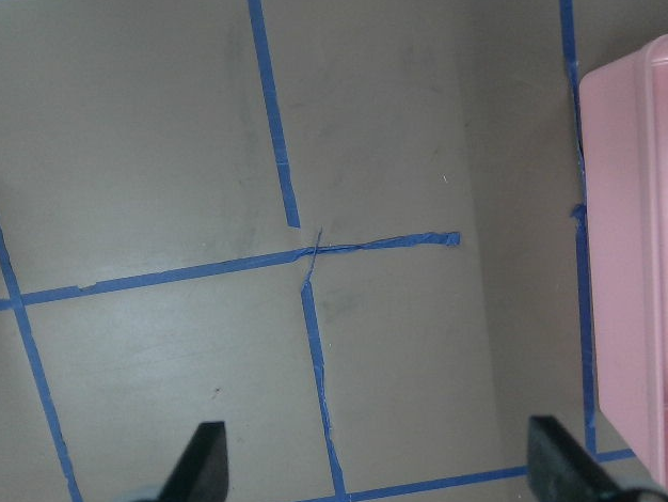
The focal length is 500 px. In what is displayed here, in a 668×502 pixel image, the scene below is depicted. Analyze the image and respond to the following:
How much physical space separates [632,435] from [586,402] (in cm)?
5.9

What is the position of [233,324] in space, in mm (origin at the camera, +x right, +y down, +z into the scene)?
(-87, 63, 427)

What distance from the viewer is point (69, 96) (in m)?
0.39

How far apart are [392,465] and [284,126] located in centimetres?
31.7

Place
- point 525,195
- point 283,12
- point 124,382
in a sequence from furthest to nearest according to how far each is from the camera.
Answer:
point 124,382, point 525,195, point 283,12

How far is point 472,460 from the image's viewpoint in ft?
1.50

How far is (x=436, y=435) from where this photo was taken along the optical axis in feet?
1.48

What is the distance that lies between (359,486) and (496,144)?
330 millimetres

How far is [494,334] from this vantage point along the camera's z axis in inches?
17.02

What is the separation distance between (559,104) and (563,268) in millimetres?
136

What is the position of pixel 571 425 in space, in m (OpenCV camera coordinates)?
(0.218, 0.160, 0.452)

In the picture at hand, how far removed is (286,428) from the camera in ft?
1.47

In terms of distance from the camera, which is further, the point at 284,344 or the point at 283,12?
the point at 284,344

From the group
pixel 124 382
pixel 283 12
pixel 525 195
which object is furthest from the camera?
pixel 124 382

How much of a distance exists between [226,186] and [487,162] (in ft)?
0.69

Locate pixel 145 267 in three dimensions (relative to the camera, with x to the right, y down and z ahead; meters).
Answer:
(-0.157, 0.014, 0.415)

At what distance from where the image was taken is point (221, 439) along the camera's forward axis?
0.456 feet

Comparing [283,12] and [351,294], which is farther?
[351,294]

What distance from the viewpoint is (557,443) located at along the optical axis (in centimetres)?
12.7

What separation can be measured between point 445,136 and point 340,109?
0.283 ft

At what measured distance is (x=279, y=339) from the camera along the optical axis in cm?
43.0

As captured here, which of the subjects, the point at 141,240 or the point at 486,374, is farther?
the point at 486,374

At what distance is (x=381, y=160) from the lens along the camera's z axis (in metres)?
0.40
